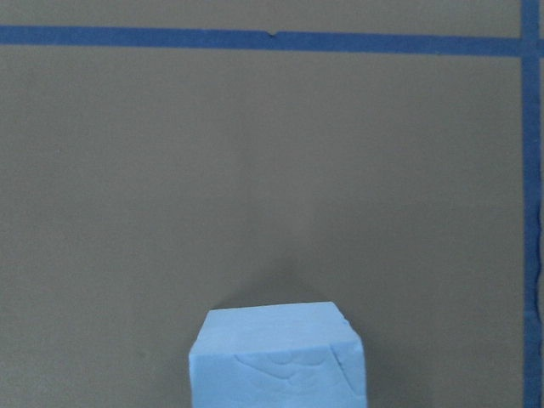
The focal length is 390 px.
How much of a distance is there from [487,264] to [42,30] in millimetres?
259

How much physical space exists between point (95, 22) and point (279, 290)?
16.6cm

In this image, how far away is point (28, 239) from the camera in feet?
0.659

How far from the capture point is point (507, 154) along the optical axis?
0.670 feet

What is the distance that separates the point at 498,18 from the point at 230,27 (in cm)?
13.9

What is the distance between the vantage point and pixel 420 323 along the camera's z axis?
204 mm

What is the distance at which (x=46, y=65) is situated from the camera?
201 millimetres

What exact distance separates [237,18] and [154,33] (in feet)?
0.142

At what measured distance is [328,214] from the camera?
203 mm

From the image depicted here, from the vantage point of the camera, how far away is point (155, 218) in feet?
0.662

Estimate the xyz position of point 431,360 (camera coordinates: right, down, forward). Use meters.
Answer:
(0.083, 0.080, 0.204)

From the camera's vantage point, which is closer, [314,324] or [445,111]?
[314,324]

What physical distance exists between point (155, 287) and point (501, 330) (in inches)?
7.08

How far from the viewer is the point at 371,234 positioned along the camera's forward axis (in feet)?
0.668

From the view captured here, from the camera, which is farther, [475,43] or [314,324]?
[475,43]

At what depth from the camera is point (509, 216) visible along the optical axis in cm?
20.4

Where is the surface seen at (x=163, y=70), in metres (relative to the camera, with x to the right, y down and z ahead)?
(-0.055, -0.069, 0.201)

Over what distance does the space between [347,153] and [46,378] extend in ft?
0.633

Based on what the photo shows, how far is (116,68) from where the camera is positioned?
20.1 cm

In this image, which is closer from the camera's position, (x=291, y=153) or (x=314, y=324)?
(x=314, y=324)

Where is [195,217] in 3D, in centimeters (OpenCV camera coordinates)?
(-3.9, 0.6, 20.2)
